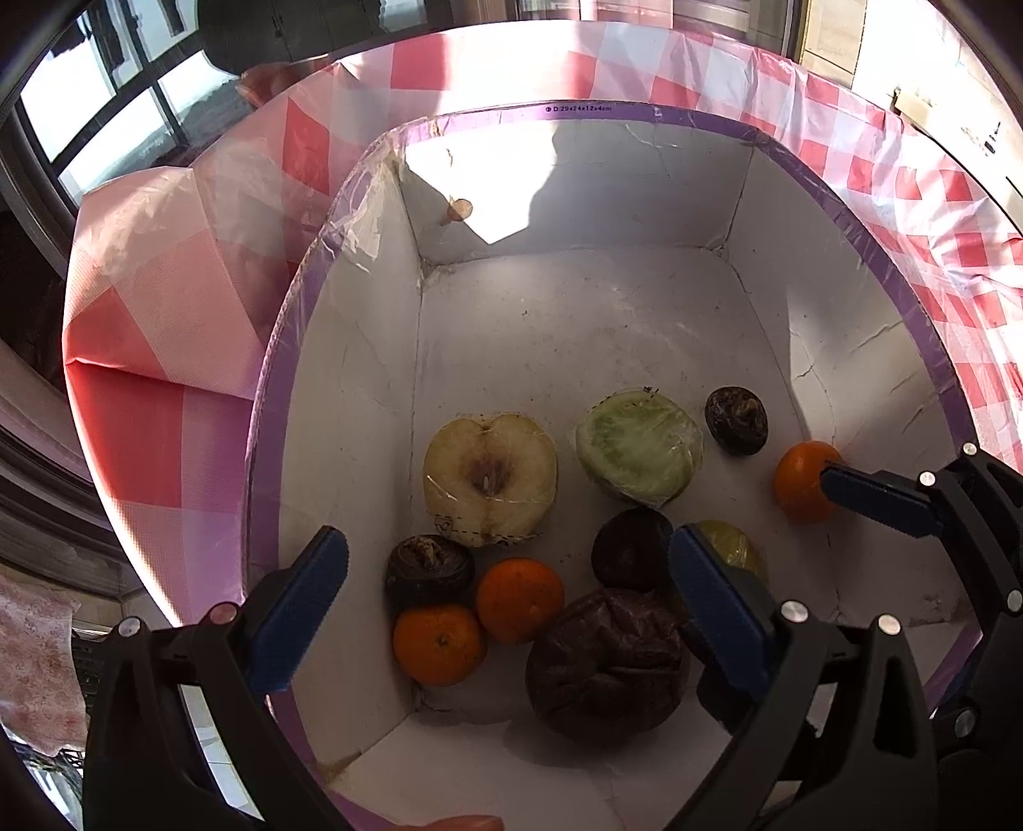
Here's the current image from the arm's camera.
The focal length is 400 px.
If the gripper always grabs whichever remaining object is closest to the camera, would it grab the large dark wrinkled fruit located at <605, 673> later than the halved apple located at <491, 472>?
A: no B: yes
A
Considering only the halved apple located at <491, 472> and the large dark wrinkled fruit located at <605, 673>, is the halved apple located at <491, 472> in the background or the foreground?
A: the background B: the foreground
A
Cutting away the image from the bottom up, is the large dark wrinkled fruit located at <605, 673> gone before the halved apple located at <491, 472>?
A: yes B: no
A
